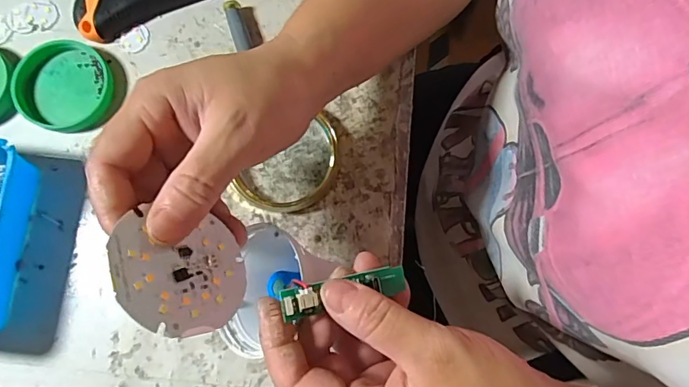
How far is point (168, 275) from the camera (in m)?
0.20
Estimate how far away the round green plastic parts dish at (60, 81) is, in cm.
33.3
